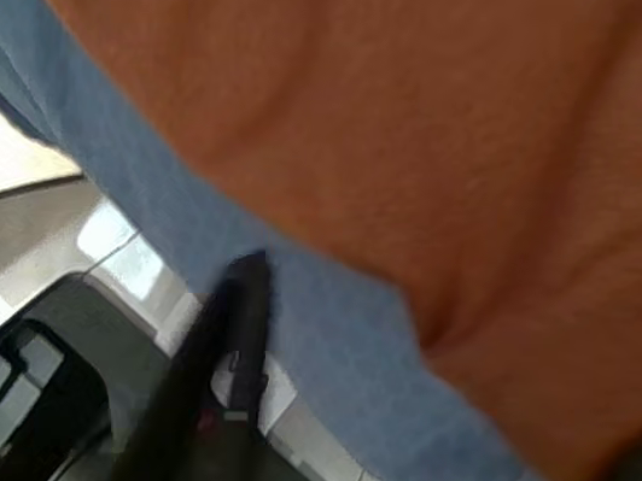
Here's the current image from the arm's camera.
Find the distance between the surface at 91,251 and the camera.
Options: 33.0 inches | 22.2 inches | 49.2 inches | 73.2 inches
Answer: 22.2 inches
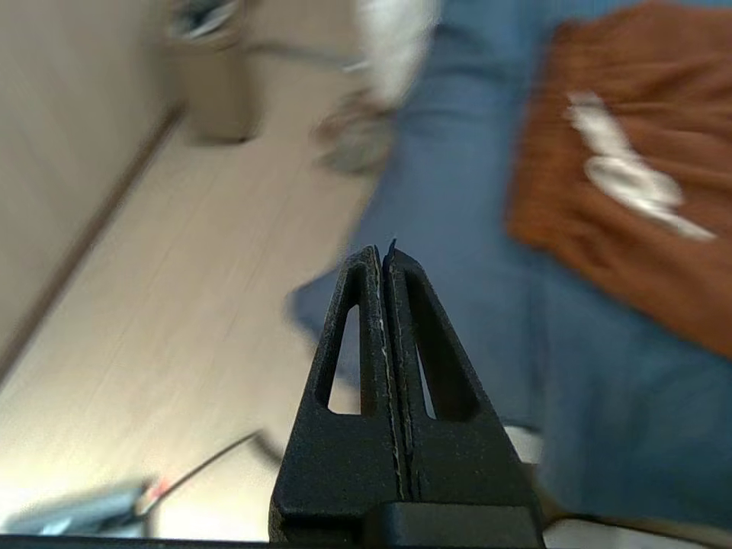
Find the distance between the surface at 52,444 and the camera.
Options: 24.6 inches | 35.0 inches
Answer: 35.0 inches
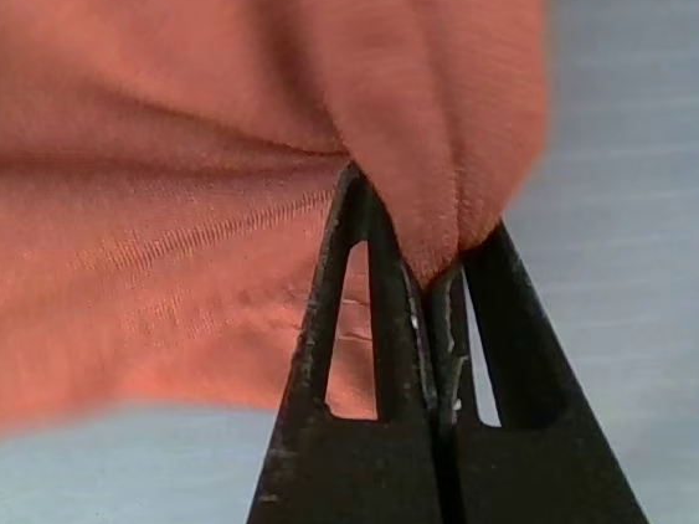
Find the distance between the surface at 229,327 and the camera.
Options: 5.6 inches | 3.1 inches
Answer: 5.6 inches
